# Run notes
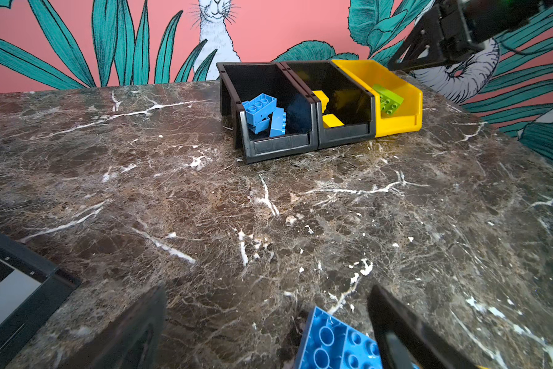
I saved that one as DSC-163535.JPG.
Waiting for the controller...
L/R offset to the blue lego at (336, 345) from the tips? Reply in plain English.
Close to 6.2cm right.
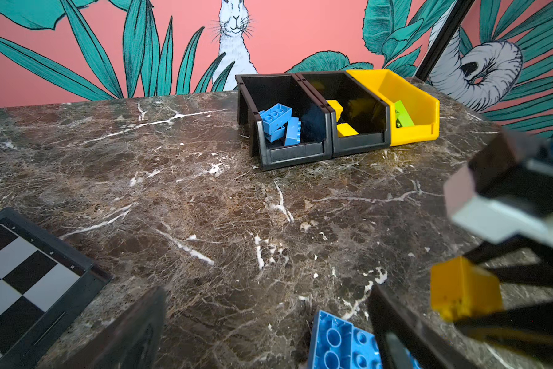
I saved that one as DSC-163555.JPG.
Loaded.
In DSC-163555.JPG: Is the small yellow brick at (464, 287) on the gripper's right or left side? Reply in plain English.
Hmm, right.
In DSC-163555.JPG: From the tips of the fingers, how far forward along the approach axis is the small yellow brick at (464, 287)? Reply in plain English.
4.4cm forward.
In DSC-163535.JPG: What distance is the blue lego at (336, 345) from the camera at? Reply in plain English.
Looks like 17.6cm.
